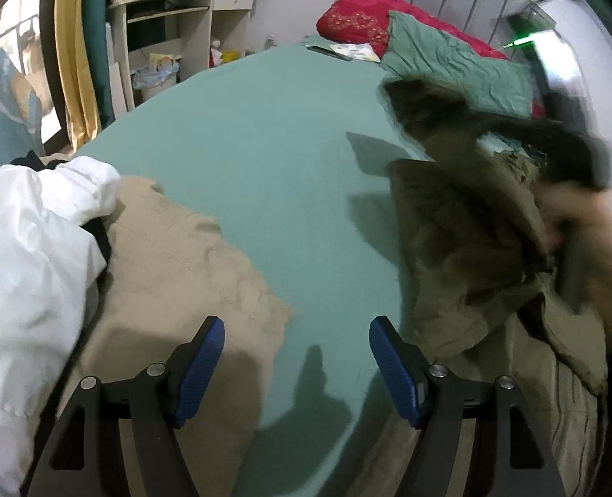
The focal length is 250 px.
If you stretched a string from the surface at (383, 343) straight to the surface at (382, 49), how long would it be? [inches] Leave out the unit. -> 44.6
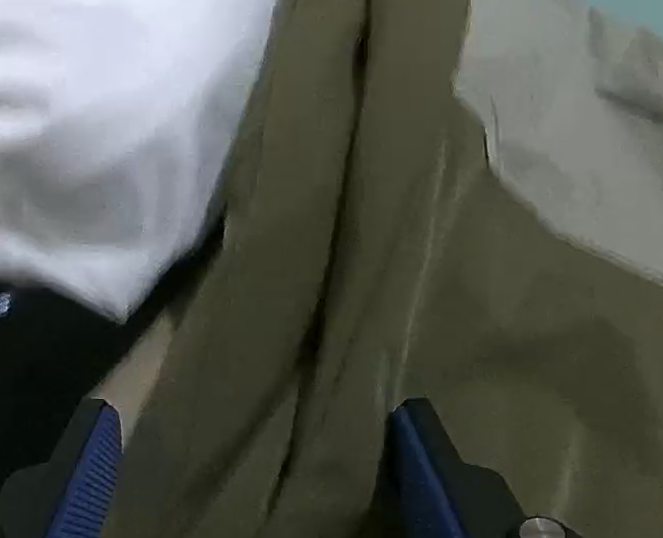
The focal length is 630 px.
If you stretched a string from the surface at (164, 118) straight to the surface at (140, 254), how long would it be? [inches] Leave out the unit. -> 1.3
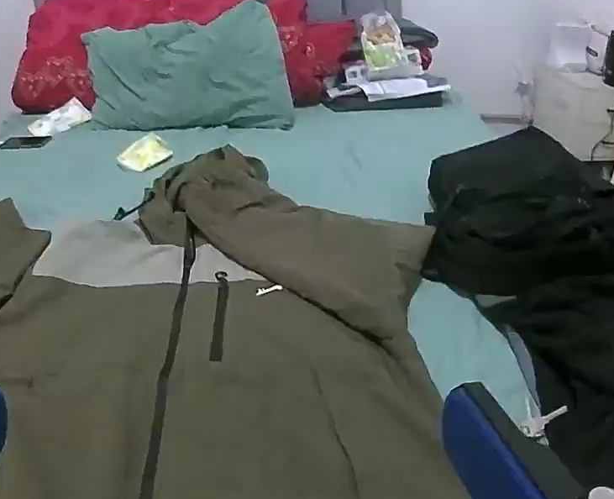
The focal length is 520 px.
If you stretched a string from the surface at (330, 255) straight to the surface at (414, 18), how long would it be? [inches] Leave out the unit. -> 64.0
